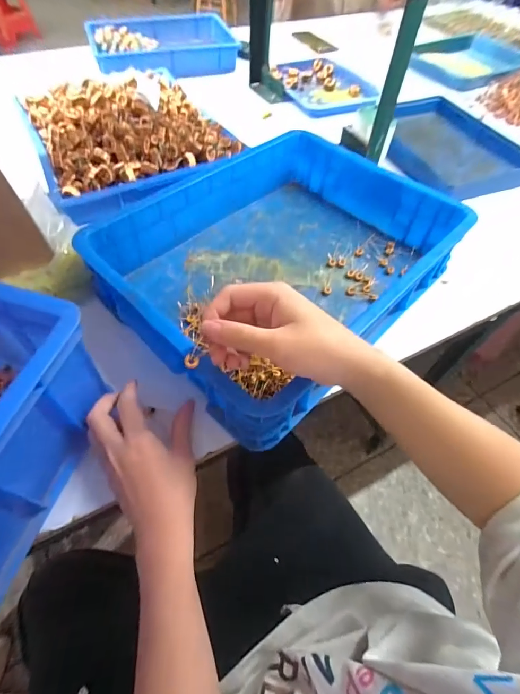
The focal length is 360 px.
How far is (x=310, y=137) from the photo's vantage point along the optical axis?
58.3 centimetres

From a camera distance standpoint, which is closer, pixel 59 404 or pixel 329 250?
pixel 59 404

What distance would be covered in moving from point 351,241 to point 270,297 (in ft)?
1.08

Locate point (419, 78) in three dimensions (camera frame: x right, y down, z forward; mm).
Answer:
(420, -706, 936)

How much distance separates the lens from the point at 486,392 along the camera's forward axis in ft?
4.09

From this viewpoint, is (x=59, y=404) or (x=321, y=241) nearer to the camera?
(x=59, y=404)

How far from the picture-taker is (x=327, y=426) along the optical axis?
3.618 feet

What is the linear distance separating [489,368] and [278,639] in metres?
1.17

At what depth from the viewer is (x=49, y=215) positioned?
448 mm

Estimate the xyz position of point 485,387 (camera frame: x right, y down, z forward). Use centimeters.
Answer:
(75.9, 13.4, 124.4)

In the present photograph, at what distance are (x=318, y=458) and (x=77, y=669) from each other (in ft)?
2.65

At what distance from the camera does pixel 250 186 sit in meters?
0.58

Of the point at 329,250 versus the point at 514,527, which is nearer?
the point at 514,527

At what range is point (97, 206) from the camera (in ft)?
1.81

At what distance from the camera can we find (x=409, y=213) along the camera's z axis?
0.54 m

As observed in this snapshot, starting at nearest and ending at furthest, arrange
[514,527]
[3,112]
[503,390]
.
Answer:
[514,527]
[3,112]
[503,390]

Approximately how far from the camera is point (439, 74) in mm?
924

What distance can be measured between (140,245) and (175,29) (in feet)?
3.01

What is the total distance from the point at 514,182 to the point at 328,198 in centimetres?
34.8

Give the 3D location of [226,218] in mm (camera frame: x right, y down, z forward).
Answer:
(-55, -209, 579)

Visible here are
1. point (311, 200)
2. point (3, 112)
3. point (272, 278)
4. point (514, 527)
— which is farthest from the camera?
point (3, 112)

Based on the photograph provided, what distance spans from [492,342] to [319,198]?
0.93 meters

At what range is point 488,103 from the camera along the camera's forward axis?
0.86 m
